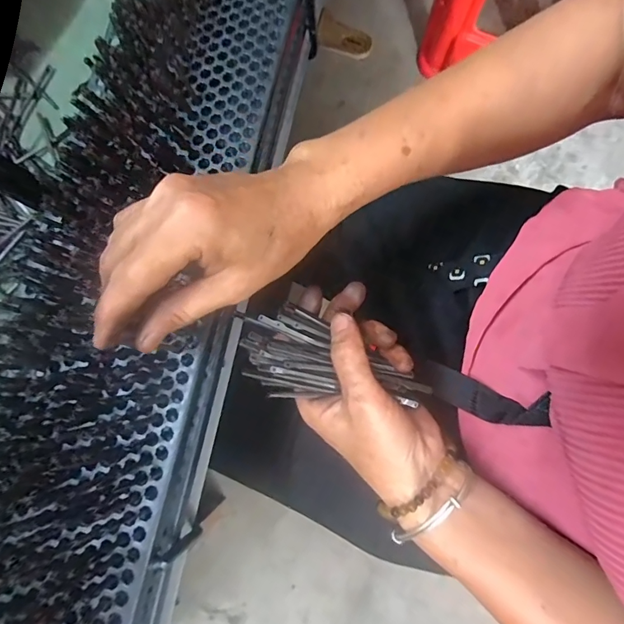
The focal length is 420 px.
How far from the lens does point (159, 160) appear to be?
301mm

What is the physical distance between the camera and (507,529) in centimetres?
25.8

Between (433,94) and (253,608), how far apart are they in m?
1.01

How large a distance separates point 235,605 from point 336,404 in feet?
2.83

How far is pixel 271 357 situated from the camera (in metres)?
0.26

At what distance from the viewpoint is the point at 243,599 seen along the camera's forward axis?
901 millimetres

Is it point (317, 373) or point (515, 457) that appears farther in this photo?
point (515, 457)

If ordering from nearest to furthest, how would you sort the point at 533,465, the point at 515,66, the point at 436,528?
the point at 515,66
the point at 436,528
the point at 533,465

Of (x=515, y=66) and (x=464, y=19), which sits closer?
(x=515, y=66)

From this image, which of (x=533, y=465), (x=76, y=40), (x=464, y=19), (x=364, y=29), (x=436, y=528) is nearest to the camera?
(x=436, y=528)

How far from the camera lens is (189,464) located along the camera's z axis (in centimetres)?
30.3

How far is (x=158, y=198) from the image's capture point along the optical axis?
0.19 m

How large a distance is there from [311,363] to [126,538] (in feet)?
0.50

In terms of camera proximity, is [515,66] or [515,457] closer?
[515,66]

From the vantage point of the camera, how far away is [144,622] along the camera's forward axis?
0.30 meters

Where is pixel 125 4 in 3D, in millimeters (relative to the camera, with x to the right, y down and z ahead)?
(-134, -223, 298)

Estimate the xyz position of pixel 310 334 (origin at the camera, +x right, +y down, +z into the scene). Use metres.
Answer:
(0.000, 0.014, 0.269)

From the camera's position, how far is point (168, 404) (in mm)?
272

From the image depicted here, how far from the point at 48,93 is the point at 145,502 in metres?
0.40

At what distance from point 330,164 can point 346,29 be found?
41.67 inches

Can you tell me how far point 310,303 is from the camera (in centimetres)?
27.4

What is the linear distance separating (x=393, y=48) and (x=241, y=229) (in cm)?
112.5

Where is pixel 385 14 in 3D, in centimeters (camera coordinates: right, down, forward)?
(19.6, -78.6, 107.0)
